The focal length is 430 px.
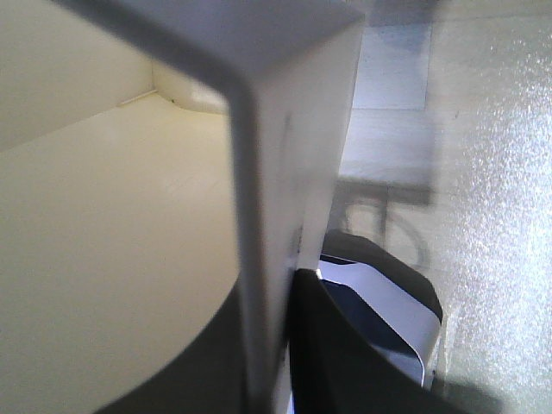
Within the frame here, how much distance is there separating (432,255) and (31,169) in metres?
0.602

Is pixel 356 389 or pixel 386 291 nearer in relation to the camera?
pixel 356 389

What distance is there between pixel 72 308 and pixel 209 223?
118 mm

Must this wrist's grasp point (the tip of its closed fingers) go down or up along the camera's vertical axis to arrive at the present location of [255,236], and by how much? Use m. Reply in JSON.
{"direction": "up", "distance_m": 0.022}

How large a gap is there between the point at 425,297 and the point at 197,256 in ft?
2.300

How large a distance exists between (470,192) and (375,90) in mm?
222

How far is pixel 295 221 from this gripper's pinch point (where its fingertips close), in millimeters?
23

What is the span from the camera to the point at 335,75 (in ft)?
0.452

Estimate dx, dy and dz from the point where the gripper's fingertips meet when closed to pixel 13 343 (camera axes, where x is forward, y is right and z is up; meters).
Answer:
(0.055, -0.107, -0.032)

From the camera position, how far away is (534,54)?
59.5 cm

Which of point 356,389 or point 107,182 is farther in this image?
point 107,182

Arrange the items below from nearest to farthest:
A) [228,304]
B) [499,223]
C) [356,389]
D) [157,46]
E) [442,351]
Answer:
[356,389] < [228,304] < [157,46] < [499,223] < [442,351]

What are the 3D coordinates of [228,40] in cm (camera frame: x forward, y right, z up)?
(7.0, -0.8, 2.5)

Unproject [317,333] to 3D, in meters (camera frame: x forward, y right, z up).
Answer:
(0.082, 0.008, -0.027)

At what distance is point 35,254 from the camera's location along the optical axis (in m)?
0.268

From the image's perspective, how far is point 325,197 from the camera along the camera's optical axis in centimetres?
20.8

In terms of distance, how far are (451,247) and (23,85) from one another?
63.0 cm

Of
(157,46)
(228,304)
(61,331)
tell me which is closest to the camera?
(228,304)

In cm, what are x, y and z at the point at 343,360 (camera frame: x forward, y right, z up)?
(7.4, 1.2, -2.9)

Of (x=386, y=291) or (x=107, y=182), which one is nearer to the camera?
(x=107, y=182)

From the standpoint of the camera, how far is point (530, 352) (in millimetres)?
679

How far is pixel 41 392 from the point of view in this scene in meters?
0.192

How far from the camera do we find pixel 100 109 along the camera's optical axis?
18.00 inches

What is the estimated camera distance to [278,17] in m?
0.101

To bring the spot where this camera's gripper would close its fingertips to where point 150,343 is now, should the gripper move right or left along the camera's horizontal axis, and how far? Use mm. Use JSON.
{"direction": "left", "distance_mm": 67}

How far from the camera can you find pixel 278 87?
7.1cm

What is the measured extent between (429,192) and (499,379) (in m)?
0.328
